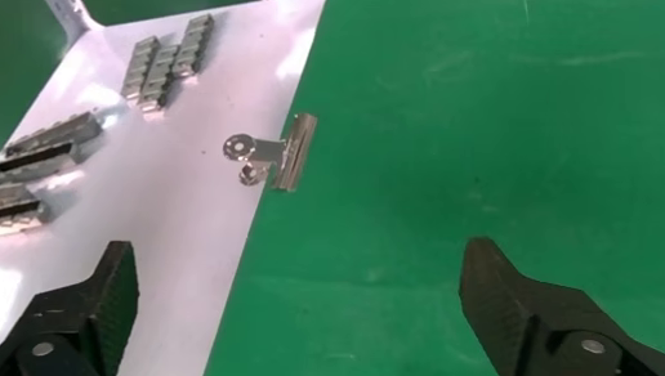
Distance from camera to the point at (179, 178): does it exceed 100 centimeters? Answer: No.
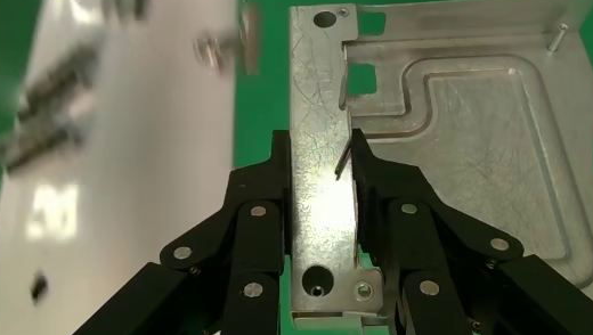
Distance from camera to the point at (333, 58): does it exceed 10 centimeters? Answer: Yes.
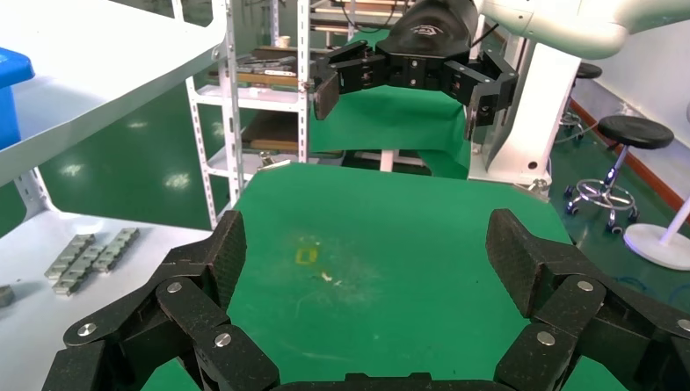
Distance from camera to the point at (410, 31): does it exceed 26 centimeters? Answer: Yes.
